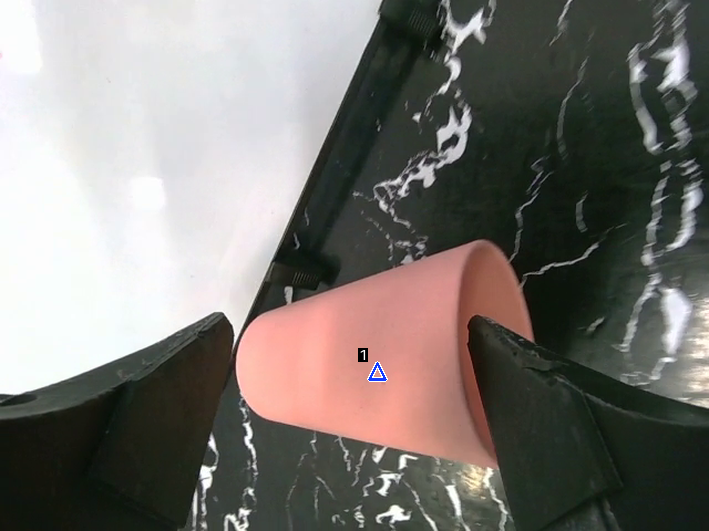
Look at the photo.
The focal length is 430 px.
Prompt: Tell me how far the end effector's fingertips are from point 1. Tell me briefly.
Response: Straight-line range from the fingertips to point 1: 2.1 centimeters.

